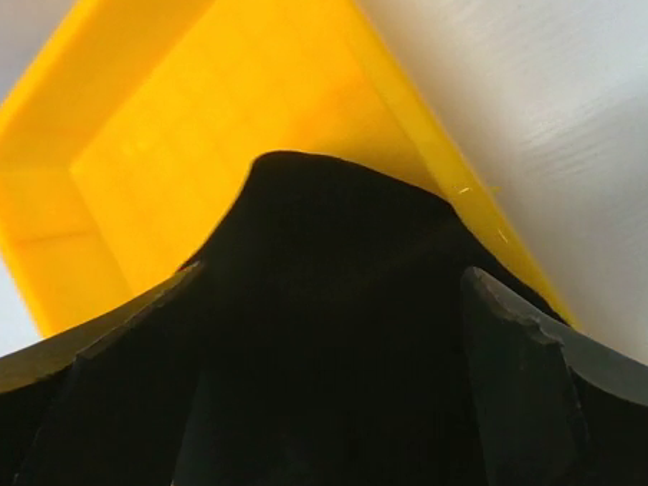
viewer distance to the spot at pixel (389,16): 0.255 m.
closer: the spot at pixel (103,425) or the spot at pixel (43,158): The spot at pixel (103,425).
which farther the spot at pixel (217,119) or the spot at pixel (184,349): The spot at pixel (217,119).
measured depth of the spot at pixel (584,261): 0.229 m.
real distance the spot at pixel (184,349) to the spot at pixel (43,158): 0.263 m.
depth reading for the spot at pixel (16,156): 0.331 m.
